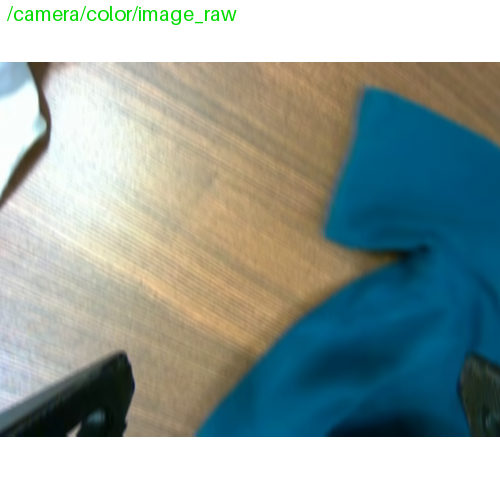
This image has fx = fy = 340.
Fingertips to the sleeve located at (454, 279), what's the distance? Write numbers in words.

nine inches

